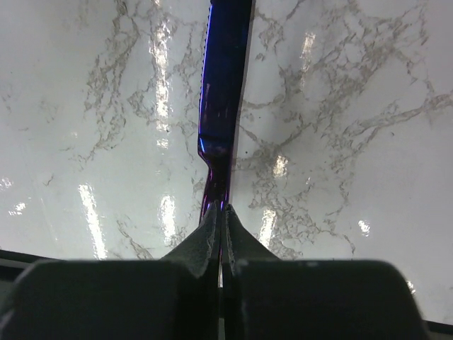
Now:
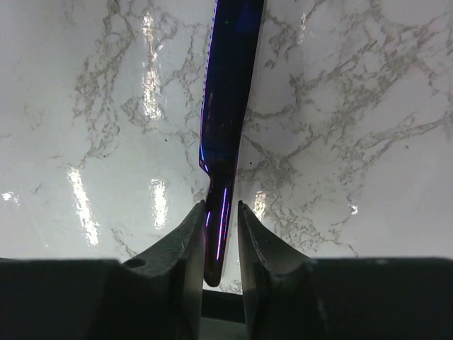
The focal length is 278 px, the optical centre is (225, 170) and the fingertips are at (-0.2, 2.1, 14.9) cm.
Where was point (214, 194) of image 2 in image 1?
[212, 184]
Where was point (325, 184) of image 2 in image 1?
[317, 172]
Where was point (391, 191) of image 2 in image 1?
[382, 179]
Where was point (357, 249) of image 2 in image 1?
[353, 241]
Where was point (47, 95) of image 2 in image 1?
[62, 90]
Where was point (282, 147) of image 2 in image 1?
[275, 136]
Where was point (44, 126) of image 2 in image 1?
[58, 119]
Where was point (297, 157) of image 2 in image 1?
[290, 146]
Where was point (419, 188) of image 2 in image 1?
[408, 175]
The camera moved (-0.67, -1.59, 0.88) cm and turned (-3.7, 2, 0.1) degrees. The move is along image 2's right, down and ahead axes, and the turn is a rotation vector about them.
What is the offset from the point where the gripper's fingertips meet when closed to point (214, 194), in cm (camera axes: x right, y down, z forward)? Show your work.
Match in image 1: (212, 184)
Lens distortion: small
Without the rotation = (212, 184) rotated by (3.7, -2, -0.1) degrees = (202, 166)
Disparity in y = 166 - 194 = -28 px
Pixels from centre = 166 - 170 = -4 px
Depth = (focal length · move down - pixels from centre · move ahead) / disparity = (278 · (-1.59) - (-4) · 0.88) / (-28) = (-442.02 - (-3.52)) / (-28) = -438.5 / (-28) = 15.7 cm
Right of the camera = (x - centre x) · depth / focal length = (214 - 225) · 15.7 / 278 = -0.6 cm
Down from the camera = (y - centre y) · depth / focal length = (194 - 170) · 15.7 / 278 = 1.4 cm
From the fingertips = (right, down, depth) - fingertips = (-0.6, 1.4, 15.7) - (-0.2, 2.1, 14.9) = (-0.4, -0.7, 0.8) cm
Would closing now pinch that exact spot? maybe
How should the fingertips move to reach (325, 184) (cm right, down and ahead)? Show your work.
Match in image 1: (317, 172)
Lens distortion: small
Without the rotation = (317, 172) rotated by (3.7, -2, -0.1) degrees = (306, 154)
Disparity in y = 154 - 184 = -30 px
Pixels from centre = 154 - 170 = -16 px
Depth = (focal length · move down - pixels from centre · move ahead) / disparity = (278 · (-1.59) - (-16) · 0.88) / (-30) = (-442.02 - (-14.08)) / (-30) = -427.94 / (-30) = 14.3 cm
Right of the camera = (x - centre x) · depth / focal length = (325 - 225) · 14.3 / 278 = 5.1 cm
Down from the camera = (y - centre y) · depth / focal length = (184 - 170) · 14.3 / 278 = 0.7 cm
From the fingertips = (right, down, depth) - fingertips = (5.1, 0.7, 14.3) - (-0.2, 2.1, 14.9) = (5.3, -1.4, -0.6) cm
Would closing now pinch that exact spot? no
